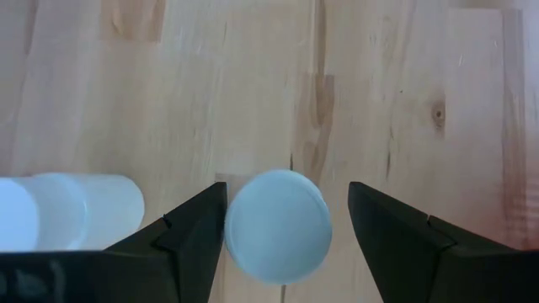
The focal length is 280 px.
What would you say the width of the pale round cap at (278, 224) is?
about 36 mm
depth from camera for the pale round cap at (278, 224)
about 89 mm
